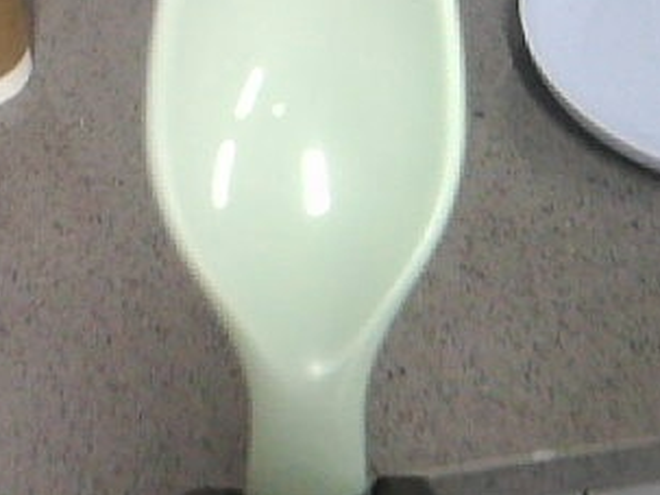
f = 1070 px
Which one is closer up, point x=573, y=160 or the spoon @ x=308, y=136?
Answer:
The spoon @ x=308, y=136.
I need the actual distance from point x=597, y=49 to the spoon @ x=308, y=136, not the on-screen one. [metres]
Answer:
Around 0.481m.
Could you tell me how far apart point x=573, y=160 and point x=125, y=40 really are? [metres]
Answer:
Around 0.248m.
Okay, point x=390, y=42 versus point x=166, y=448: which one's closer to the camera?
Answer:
Point x=390, y=42.
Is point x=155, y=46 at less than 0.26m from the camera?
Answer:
Yes.
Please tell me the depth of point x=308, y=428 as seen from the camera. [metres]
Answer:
Around 0.114m.
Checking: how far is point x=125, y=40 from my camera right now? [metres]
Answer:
Around 0.589m.
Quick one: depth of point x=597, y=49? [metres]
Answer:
Around 0.567m.
